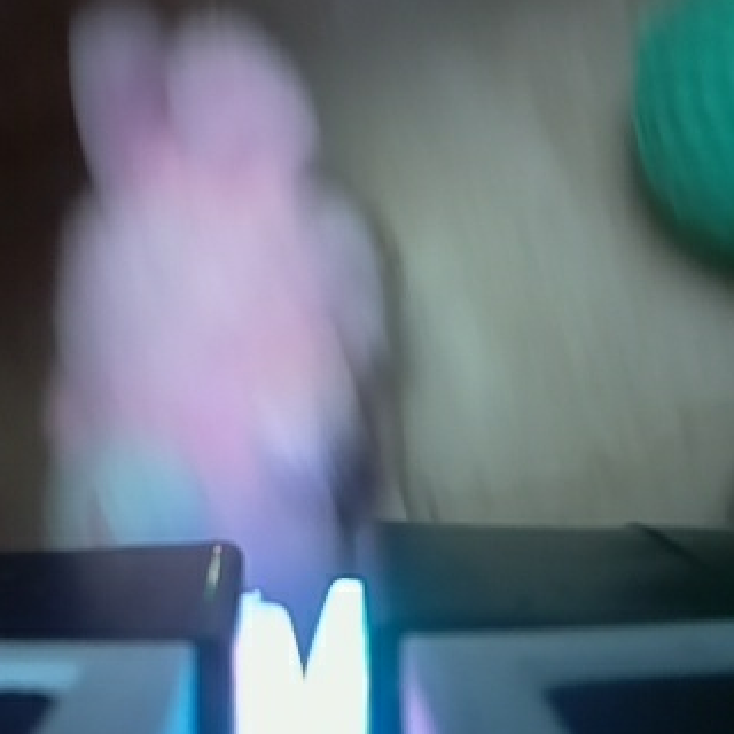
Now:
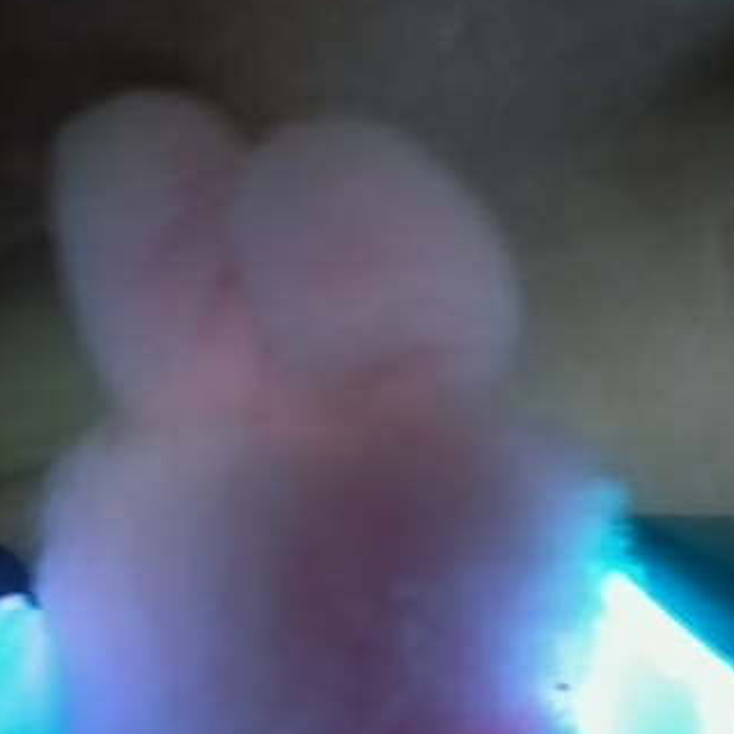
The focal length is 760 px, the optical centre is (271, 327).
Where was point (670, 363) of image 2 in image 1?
[484, 166]
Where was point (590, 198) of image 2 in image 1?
[435, 64]
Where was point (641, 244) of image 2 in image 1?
[469, 92]
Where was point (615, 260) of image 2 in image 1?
[451, 103]
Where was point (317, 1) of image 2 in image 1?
out of view
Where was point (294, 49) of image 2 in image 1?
out of view
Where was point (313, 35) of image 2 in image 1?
out of view
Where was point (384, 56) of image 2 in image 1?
out of view
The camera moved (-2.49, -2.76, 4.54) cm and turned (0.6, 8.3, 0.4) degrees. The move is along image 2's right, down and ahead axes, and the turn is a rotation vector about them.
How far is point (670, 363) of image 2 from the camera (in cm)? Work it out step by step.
In image 1: (484, 166)
Lens distortion: too large to triangulate
Depth by eye ~ 7.5 cm
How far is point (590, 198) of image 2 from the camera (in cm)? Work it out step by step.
In image 1: (435, 64)
Lens distortion: small
With the camera's turn undone = (435, 64) rotated by (-0.6, -8.3, -0.4) degrees = (320, 77)
Parallax in x = 320 - 590 = -270 px
Pixels from centre = 320 - 271 = 49 px
Depth = (focal length * move right - pixels from centre * move ahead) / parallax = (760 * (-2.49) - 49 * 4.54) / (-270) = (-1892.4 - 222.46) / (-270) = -2114.86 / (-270) = 7.8 cm
